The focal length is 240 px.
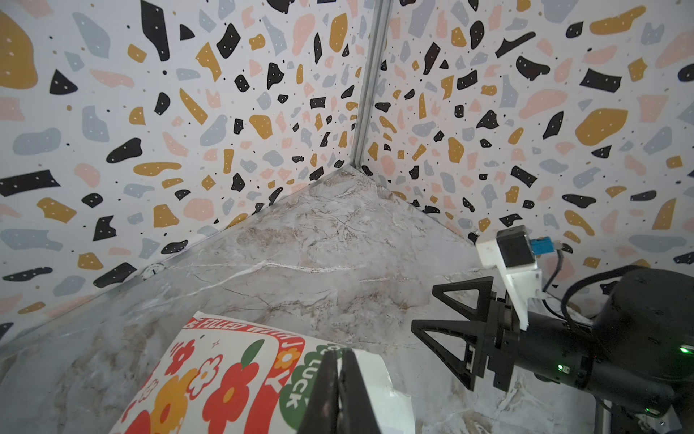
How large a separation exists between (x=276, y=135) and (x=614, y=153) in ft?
2.19

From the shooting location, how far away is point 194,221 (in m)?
0.51

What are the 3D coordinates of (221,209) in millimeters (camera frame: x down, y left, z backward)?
(-40, 272, -544)

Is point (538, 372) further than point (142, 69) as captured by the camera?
No

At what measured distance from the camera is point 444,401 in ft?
1.26

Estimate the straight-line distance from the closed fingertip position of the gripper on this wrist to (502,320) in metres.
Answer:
0.23

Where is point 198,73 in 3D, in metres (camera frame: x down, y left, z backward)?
(-0.228, 0.225, -0.380)

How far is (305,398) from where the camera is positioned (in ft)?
0.43

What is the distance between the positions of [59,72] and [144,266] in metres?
0.32

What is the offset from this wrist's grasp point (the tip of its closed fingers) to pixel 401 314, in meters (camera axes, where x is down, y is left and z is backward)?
(0.103, -0.114, -0.376)

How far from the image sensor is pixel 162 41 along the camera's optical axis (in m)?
0.33

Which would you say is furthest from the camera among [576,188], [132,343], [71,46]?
[576,188]

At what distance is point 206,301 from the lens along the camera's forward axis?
43.8 cm

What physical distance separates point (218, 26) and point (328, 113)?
1.009 ft

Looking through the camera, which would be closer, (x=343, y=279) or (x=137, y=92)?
(x=137, y=92)

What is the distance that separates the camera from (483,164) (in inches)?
23.53

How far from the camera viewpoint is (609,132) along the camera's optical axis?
44.5cm

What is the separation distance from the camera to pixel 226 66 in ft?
1.32

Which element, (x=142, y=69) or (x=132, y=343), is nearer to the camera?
(x=142, y=69)

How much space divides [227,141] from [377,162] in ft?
1.55

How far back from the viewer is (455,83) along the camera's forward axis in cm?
56.0

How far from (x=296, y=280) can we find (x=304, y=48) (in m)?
0.44

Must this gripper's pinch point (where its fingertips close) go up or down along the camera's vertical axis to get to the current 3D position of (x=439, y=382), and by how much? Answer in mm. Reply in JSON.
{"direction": "down", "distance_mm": 186}

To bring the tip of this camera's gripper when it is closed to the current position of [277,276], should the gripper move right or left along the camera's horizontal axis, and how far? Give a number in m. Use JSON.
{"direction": "left", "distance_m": 0.130}

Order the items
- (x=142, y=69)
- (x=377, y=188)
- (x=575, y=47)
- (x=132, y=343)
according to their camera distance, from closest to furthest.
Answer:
(x=142, y=69), (x=132, y=343), (x=575, y=47), (x=377, y=188)

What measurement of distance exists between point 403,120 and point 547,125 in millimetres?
320

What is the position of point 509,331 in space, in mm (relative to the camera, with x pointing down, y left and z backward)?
(93, -163, -236)
